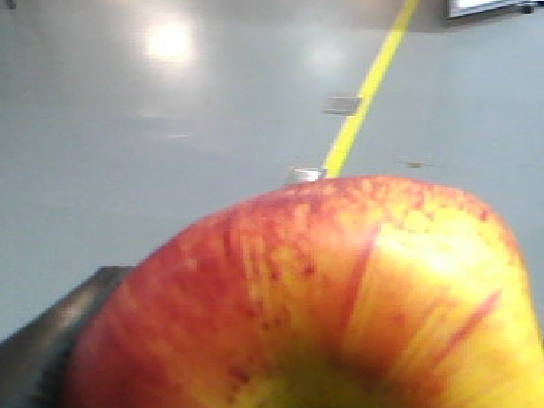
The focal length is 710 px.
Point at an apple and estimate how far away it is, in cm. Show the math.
Location: (326, 350)
Endpoints: (77, 345), (541, 345)
Apparent size = 541 − 77 = 464 px
Real size ≈ 6.0 cm
Depth = focal length × real size ÷ apparent size = 710 × 6.0 ÷ 464 = 9.2 cm
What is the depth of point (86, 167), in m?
2.267
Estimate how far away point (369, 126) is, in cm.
234.6
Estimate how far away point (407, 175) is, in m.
2.090
